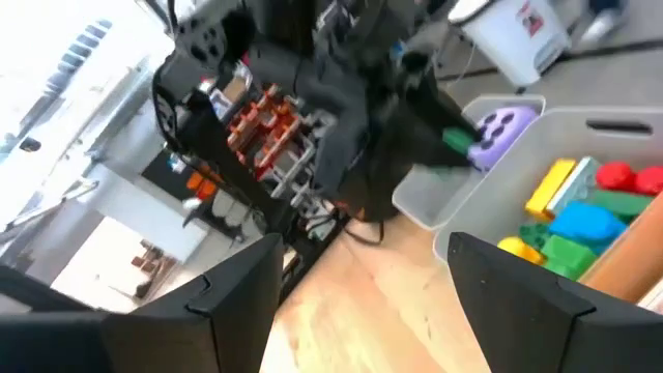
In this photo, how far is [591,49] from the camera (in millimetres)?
1767

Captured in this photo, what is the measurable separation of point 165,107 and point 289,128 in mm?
1842

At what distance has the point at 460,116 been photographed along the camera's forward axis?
273mm

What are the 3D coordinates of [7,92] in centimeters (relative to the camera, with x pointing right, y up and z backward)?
(-306.5, 90.4, -312.2)

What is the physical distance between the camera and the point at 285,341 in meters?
0.629

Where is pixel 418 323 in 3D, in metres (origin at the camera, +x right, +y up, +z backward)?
(0.105, -0.167, -0.411)

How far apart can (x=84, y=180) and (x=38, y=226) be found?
2.534ft

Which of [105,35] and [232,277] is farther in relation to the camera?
[105,35]

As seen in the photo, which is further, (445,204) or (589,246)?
(445,204)

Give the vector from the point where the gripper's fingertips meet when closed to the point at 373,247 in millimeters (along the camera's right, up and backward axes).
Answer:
(61, -86, -487)

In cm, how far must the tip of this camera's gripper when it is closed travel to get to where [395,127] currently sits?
14.8

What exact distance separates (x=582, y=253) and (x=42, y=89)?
451.7 cm

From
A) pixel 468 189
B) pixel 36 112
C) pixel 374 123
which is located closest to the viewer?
pixel 374 123

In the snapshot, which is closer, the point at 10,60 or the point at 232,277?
the point at 232,277

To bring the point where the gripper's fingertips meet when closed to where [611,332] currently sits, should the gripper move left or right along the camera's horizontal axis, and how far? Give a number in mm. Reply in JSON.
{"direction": "right", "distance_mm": 32}

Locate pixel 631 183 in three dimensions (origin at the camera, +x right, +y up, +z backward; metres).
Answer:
(0.254, 0.004, -0.282)

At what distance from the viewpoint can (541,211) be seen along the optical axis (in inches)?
13.11

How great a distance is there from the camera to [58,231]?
433.1cm

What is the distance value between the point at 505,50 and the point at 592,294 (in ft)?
7.191

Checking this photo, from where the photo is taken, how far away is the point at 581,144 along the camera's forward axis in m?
0.340

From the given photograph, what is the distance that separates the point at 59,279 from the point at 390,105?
566.5 centimetres

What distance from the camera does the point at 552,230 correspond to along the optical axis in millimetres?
287

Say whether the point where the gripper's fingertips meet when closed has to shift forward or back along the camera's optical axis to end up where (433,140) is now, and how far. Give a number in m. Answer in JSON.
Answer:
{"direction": "forward", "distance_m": 0.140}

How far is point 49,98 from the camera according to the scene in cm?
344.8

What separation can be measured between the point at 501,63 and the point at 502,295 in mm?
2264

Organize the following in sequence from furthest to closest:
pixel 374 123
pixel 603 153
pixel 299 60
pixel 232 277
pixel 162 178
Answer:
pixel 162 178, pixel 603 153, pixel 299 60, pixel 374 123, pixel 232 277

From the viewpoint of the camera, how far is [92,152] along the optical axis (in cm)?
429.6
